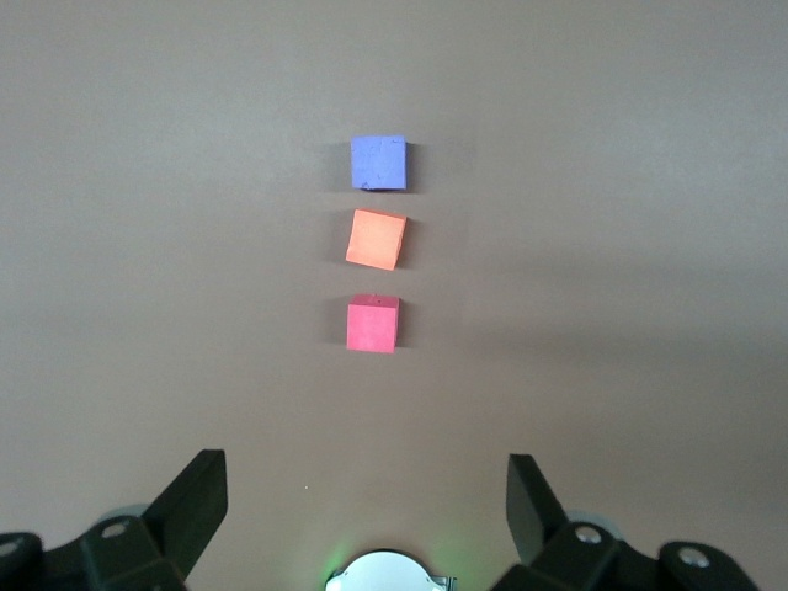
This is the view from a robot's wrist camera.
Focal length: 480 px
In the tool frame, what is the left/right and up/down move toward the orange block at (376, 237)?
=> Left 17 millimetres; up 102 millimetres
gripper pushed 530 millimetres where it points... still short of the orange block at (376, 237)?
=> No
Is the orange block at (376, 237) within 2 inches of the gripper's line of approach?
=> No
